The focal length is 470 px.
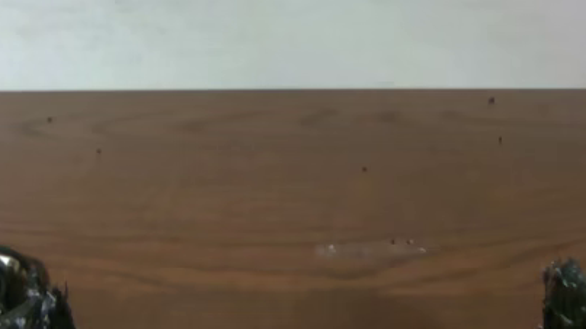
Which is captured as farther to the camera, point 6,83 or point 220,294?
point 6,83

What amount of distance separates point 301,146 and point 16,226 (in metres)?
0.267

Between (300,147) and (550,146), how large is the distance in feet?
0.838

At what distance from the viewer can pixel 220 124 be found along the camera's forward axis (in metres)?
0.537

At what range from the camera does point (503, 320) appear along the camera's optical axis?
0.299 m

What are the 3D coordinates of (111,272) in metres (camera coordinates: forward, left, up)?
(0.346, 0.132, -0.079)

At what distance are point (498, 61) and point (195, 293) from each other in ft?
1.521

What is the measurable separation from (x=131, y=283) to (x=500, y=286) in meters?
0.258

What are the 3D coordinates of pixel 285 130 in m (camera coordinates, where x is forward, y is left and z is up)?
(0.519, 0.008, 0.038)

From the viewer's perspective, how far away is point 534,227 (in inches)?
14.64

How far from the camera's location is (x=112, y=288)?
1.089ft

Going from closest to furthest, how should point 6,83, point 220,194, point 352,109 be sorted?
point 220,194, point 352,109, point 6,83

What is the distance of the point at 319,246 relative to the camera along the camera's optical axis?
361 mm

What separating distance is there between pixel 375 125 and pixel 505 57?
20.0 centimetres

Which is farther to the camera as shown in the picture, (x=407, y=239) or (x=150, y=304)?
(x=407, y=239)

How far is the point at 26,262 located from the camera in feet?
1.122

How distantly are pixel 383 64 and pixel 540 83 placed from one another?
203mm

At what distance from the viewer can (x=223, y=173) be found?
1.473 feet

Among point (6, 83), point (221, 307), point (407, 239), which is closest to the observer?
point (221, 307)

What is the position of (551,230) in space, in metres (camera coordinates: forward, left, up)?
(0.368, -0.203, -0.052)

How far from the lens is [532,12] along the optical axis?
54.9 centimetres

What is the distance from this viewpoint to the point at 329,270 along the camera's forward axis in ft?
1.121

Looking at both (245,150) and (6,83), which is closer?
(245,150)
